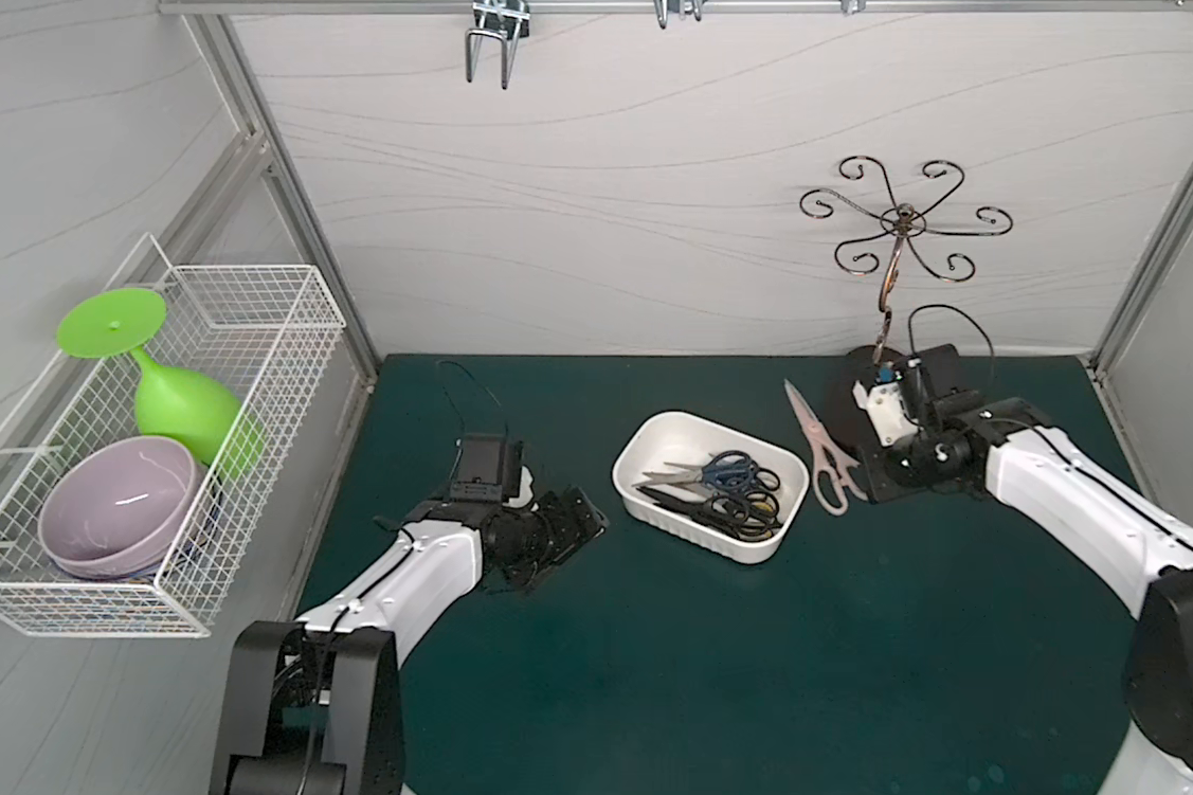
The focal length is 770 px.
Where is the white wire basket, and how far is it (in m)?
(175, 423), 0.647 m
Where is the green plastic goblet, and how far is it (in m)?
(210, 420), 0.641 m
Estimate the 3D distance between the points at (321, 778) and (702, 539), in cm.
58.4
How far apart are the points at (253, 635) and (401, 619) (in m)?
0.09
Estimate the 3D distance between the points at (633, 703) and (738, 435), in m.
0.38
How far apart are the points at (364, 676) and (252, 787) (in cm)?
8.7
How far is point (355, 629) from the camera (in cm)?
48.1
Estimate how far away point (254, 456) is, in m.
0.67
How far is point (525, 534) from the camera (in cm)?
78.9
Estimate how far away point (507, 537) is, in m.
0.71
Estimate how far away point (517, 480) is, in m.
0.79
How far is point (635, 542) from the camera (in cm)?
103.2
